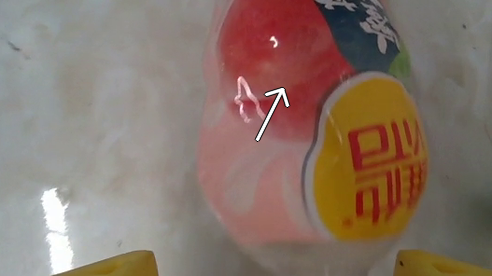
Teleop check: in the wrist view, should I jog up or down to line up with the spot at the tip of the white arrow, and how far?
Approximately 0.043 metres up.
